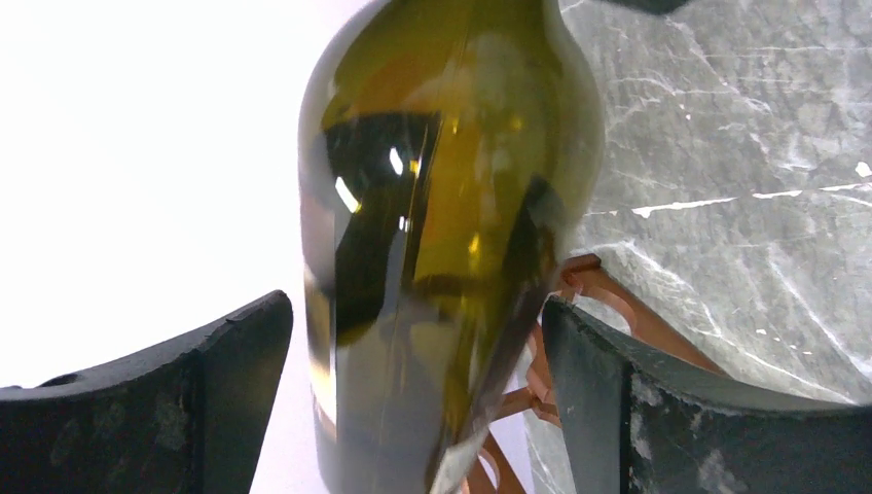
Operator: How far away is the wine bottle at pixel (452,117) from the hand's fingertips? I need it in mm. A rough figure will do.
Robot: 81 millimeters
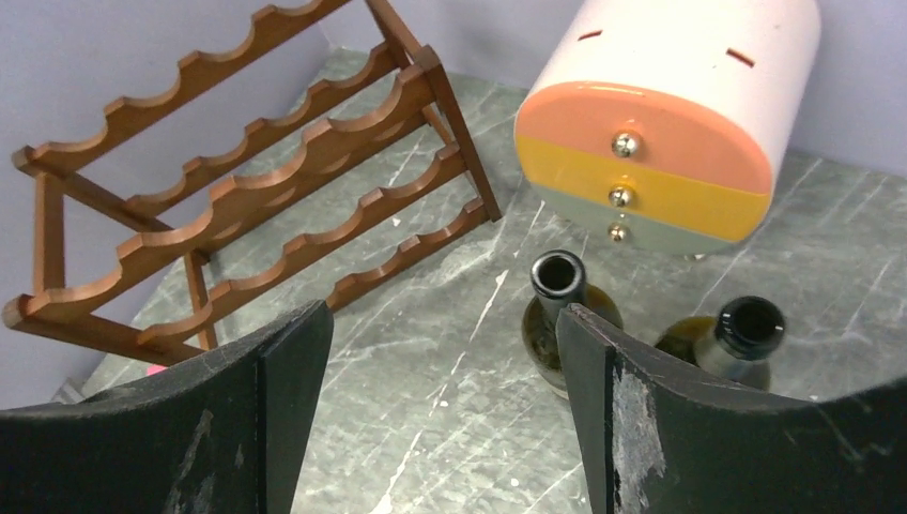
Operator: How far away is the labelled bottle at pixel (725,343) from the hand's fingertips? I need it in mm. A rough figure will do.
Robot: 154 millimeters
